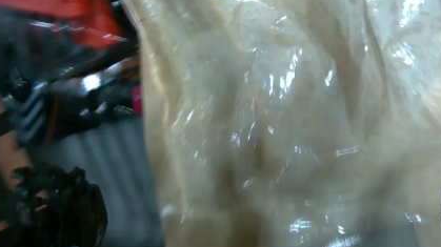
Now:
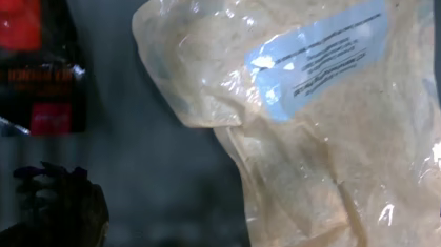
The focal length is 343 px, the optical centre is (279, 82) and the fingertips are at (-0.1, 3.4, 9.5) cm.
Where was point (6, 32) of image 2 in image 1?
[90, 34]
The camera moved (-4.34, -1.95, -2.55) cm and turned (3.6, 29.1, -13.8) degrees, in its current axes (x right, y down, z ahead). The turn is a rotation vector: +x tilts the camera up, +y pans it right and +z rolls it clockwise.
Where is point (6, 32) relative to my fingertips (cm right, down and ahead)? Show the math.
In image 1: (90, 34)
Lens distortion: small
With the camera's turn undone = (90, 34) rotated by (-3.6, -29.1, 13.8) degrees = (-226, -65)
Parallax in x = -226 - 6 = -232 px
Pixels from centre = -226 - 279 = -505 px
Depth = (focal length · move right - pixels from centre · move ahead) / parallax = (343 · (-4.34) - (-505) · (-2.55)) / (-232) = (-1488.62 - 1287.75) / (-232) = -2776.37 / (-232) = 12.0 cm
Right of the camera ≈ -9.7 cm
Down from the camera ≈ -1.8 cm
From the fingertips = (right, down, depth) - fingertips = (-9.7, -1.8, 12.0) - (-0.1, 3.4, 9.5) = (-9.6, -5.2, 2.5) cm
Between the fingers? no
